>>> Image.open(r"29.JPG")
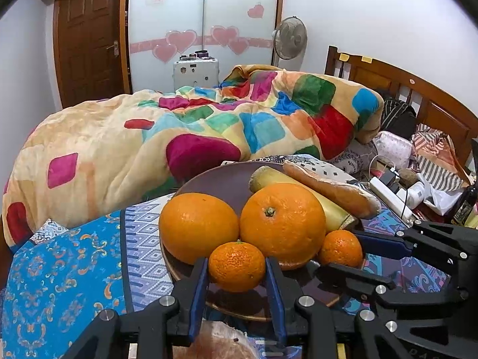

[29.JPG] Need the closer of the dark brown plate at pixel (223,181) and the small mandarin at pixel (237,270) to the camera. The small mandarin.
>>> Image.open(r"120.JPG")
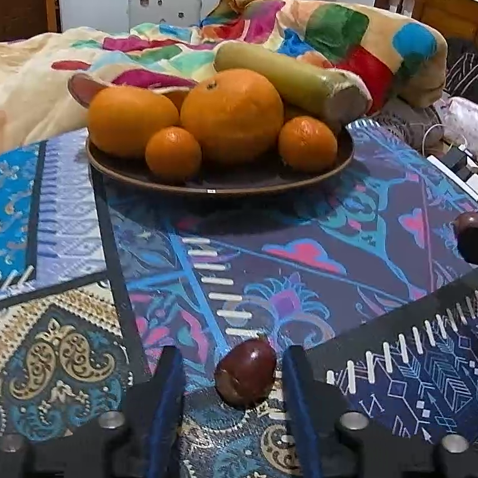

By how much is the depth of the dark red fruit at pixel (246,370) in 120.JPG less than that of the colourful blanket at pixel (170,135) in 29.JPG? 24.5cm.
